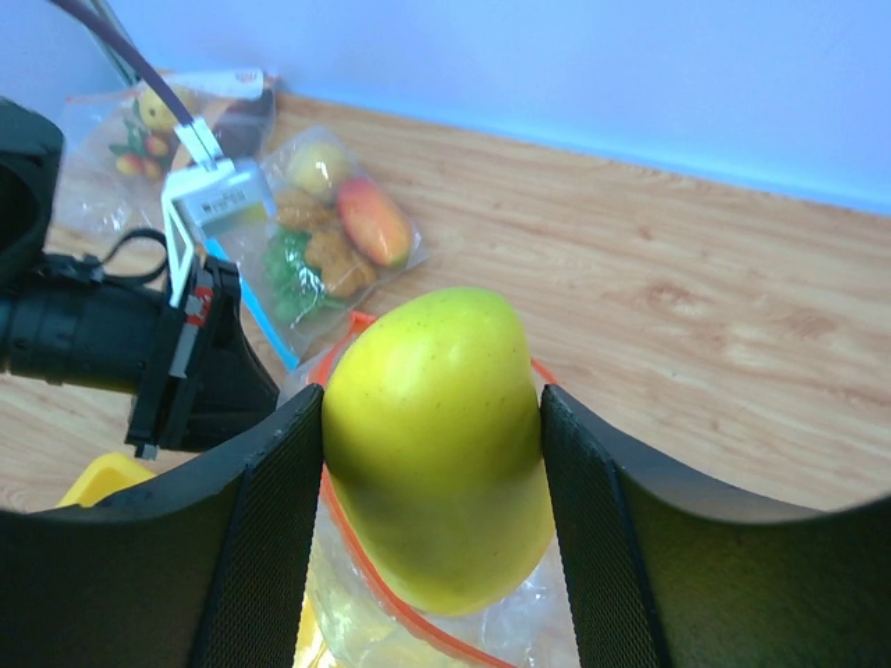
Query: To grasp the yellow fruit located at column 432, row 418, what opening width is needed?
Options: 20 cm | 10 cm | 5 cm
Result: 5 cm
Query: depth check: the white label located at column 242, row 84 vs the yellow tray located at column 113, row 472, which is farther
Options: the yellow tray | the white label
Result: the white label
